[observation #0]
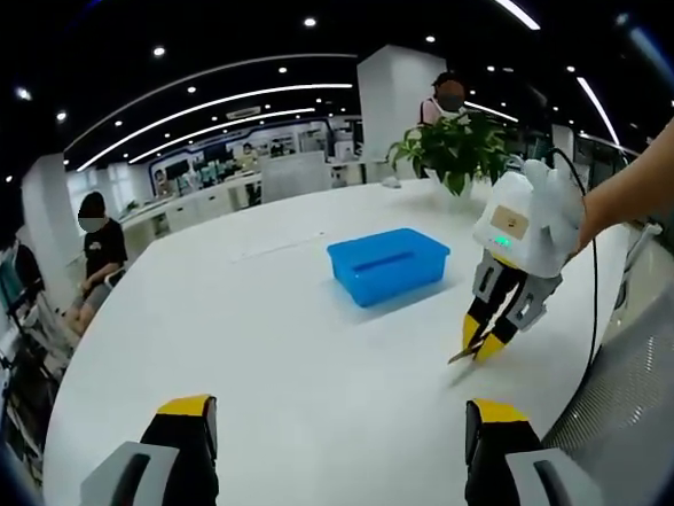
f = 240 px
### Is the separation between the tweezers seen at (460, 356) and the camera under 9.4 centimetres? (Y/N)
N

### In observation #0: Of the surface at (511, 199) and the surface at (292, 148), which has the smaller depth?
Of the surface at (511, 199) and the surface at (292, 148), the camera is closer to the surface at (511, 199).

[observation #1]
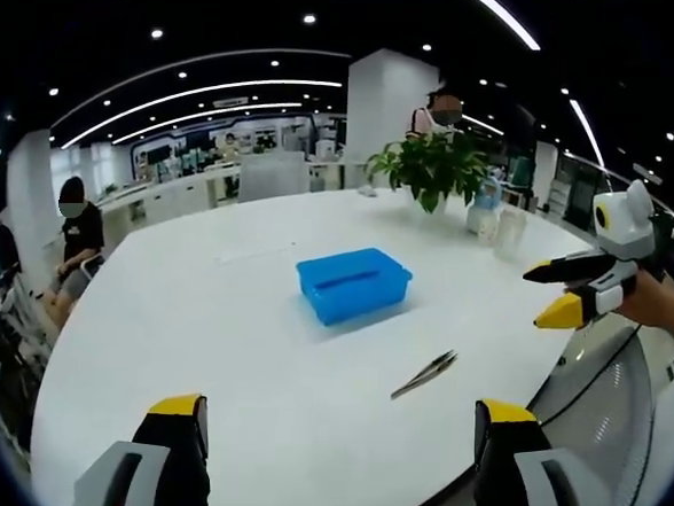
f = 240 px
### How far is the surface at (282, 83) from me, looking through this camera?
The surface at (282, 83) lies at roughly 382.2 centimetres from the camera.

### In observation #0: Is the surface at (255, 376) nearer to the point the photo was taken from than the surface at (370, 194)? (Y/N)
Y

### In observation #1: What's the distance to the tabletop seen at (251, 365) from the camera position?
Relative to the camera, the tabletop seen at (251, 365) sits at a depth of 29.2 centimetres.

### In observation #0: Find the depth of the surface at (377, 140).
The surface at (377, 140) appears at a camera distance of 312.6 centimetres.

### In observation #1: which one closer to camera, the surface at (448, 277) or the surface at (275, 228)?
Looking at the surface at (448, 277) and the surface at (275, 228), the camera sits closer to the surface at (448, 277).

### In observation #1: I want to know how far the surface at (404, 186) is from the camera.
The distance from the camera to the surface at (404, 186) is 77.9 centimetres.

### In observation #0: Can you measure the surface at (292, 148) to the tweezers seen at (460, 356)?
distance from the surface at (292, 148) to the tweezers seen at (460, 356) is roughly 538.3 centimetres

